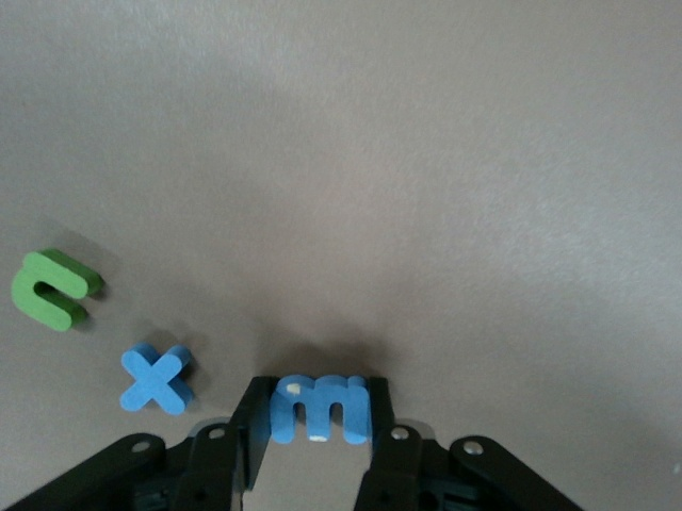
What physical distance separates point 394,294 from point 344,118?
0.210 feet

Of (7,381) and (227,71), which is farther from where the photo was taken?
(7,381)

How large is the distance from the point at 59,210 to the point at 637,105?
0.668 ft

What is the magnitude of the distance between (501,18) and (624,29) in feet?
0.133

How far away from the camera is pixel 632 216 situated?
14.5 cm

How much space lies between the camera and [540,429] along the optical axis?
0.528ft

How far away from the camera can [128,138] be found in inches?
5.55

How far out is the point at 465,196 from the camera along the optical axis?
5.68 inches

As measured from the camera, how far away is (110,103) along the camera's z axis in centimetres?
13.9

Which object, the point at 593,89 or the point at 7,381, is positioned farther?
the point at 7,381

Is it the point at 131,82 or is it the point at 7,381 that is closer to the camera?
the point at 131,82

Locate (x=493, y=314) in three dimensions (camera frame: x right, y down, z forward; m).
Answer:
(0.055, 0.020, 0.152)

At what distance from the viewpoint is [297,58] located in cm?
13.6

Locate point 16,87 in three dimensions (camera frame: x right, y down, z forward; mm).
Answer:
(-110, -58, 138)

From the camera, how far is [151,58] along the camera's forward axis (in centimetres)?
13.6

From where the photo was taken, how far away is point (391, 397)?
15.9 centimetres

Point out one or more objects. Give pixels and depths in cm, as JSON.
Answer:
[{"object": "blue cross", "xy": [158, 377], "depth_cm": 14.7}]

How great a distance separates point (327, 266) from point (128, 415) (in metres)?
0.099
